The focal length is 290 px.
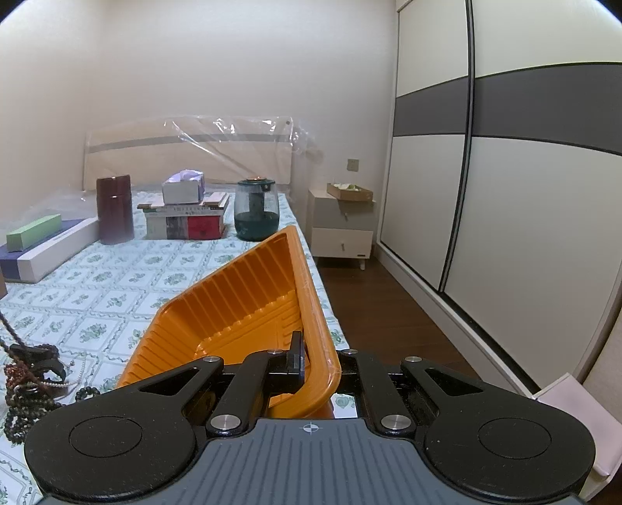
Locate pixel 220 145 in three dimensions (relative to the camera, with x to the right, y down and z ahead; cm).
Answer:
(-56.9, -80.6, 172.9)

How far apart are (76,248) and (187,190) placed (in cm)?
35.1

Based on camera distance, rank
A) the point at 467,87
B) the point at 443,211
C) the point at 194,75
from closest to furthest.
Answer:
the point at 467,87
the point at 443,211
the point at 194,75

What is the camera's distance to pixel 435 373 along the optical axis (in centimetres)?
7.6

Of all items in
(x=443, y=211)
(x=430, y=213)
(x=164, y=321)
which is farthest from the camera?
(x=430, y=213)

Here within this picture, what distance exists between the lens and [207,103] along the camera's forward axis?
1674 millimetres

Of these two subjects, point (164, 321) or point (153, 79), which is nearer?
point (164, 321)

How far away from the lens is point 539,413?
0.047 metres

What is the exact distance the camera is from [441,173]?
133.3 cm

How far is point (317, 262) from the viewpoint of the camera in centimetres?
192.8

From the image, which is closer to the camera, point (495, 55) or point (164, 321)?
point (164, 321)

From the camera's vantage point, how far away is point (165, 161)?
170.3 centimetres

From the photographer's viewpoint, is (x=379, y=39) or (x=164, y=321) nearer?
(x=164, y=321)

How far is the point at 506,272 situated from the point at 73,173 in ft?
8.959

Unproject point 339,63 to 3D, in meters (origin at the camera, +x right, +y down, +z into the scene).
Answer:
(0.225, -1.442, 1.679)

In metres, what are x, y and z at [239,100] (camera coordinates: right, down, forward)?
(-0.460, -1.137, 1.699)

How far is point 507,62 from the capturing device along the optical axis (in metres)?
0.740

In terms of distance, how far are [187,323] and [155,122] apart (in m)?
1.916

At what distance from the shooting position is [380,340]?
4.045 feet

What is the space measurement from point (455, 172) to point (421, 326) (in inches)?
30.23

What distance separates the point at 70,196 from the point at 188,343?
1861mm

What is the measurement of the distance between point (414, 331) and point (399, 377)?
4.380 feet

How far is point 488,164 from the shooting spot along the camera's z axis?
99.6cm
